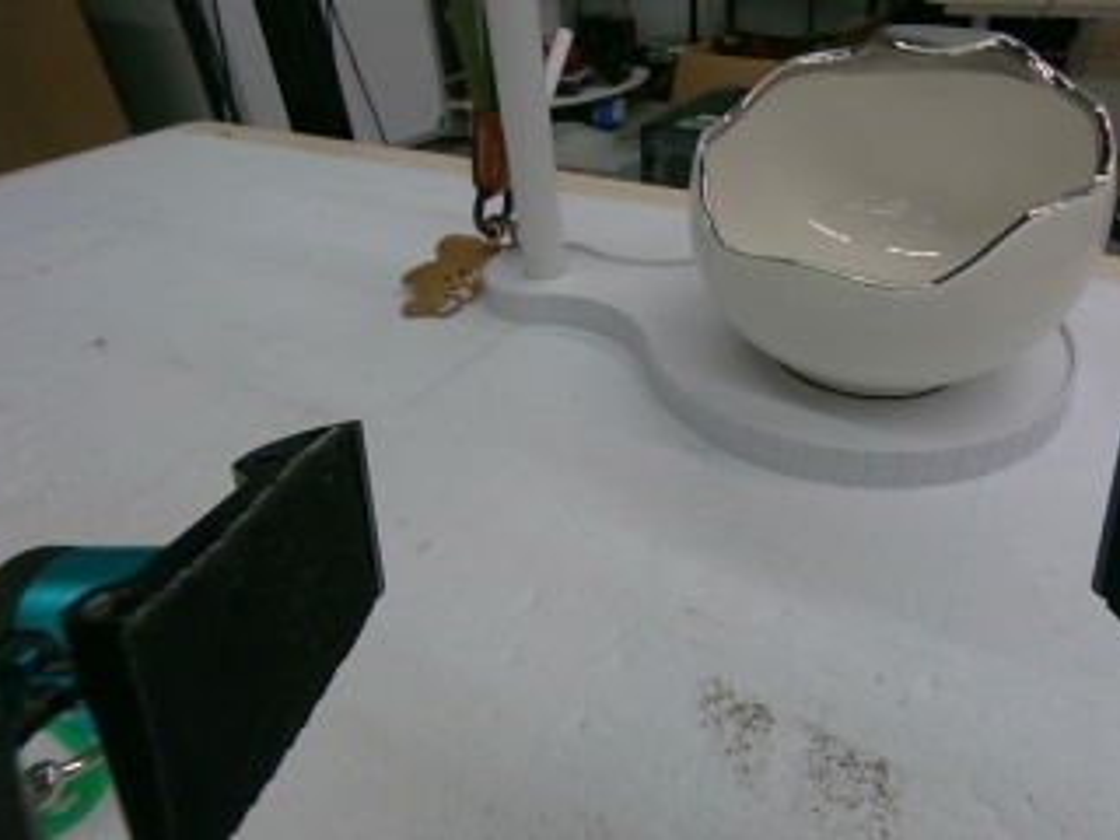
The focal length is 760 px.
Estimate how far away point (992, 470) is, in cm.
25.3
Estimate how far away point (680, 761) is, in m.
0.176
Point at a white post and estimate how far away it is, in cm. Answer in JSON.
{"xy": [533, 173], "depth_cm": 32.6}
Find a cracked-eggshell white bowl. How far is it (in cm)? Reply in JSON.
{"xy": [904, 166], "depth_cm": 29.2}
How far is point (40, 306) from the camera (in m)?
0.375
